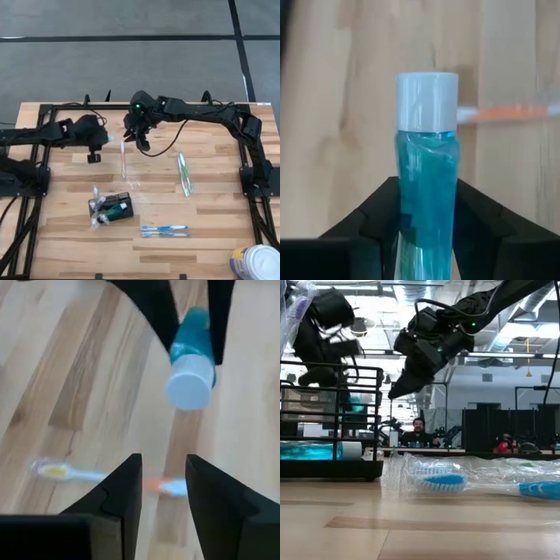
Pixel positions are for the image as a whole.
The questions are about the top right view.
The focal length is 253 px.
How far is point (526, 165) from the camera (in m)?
0.185
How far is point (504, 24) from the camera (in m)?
0.213
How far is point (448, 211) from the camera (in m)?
0.084
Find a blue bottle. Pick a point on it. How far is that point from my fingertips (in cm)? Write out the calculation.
Where the fingertips would meet: at (423, 186), depth ≈ 11.0 cm
Blue bottle: at (426, 176), depth ≈ 8.0 cm
Ahead = object depth − fingertip depth = 8.0 − 11.0 = -3.0 cm
Right of the fingertips ≈ -0.2 cm
Down from the fingertips ≈ -0.8 cm
Total distance = √(ahead² + right² + down²) = √((-3.0)² + (-0.2)² + (-0.8)²) = 3.1 cm
